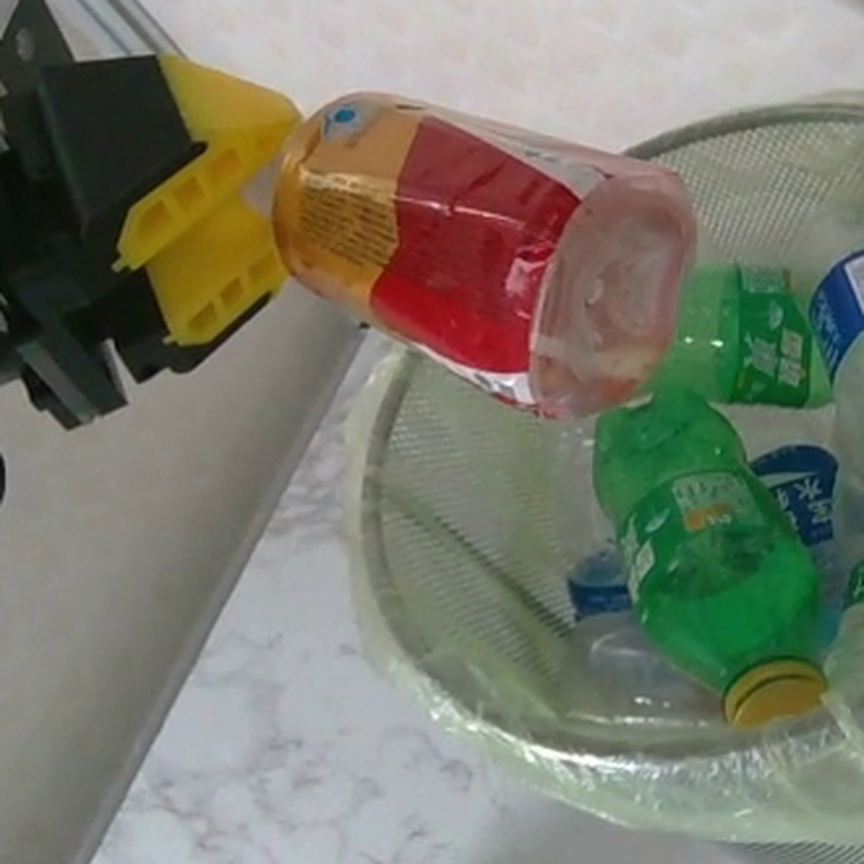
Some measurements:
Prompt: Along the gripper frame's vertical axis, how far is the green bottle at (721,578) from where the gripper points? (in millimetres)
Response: The gripper should go 147 mm down.

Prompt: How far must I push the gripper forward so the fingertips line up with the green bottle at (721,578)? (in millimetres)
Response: The green bottle at (721,578) is 188 mm ahead.

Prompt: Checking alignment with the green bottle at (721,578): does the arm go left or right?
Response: Going by the photo, right.

